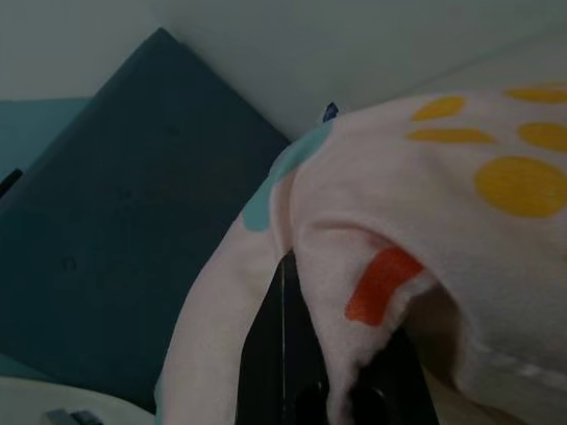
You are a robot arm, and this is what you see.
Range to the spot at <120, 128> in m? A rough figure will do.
Around 0.95 metres
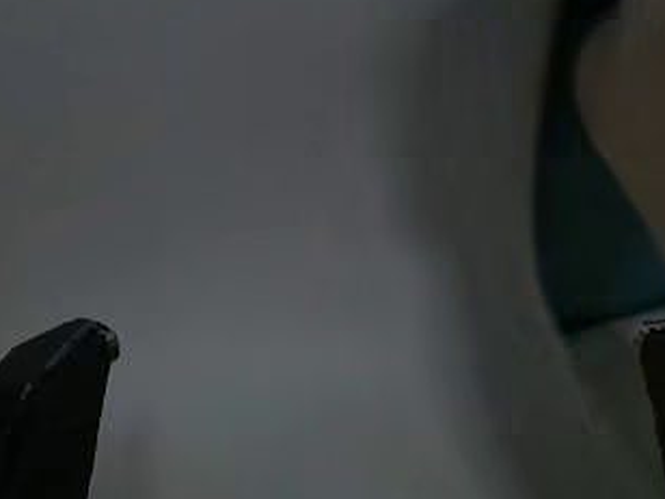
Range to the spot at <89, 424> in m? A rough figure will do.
Around 0.10 metres
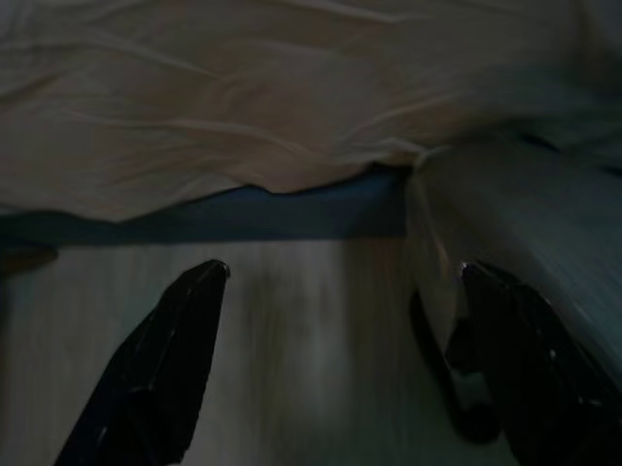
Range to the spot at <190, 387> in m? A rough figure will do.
Around 0.08 metres
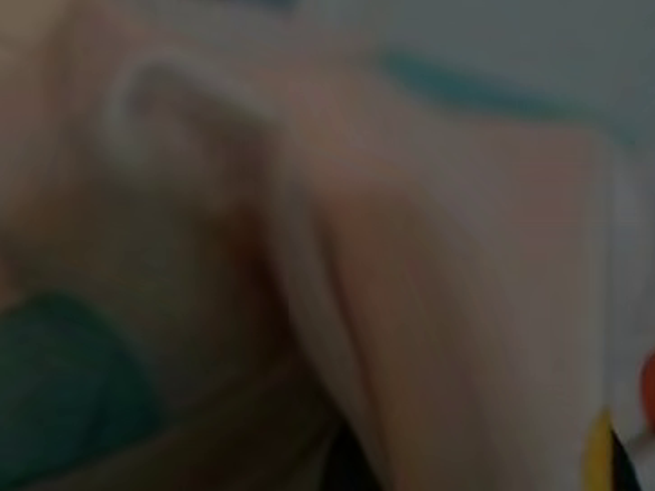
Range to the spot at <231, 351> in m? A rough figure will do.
Around 0.08 metres
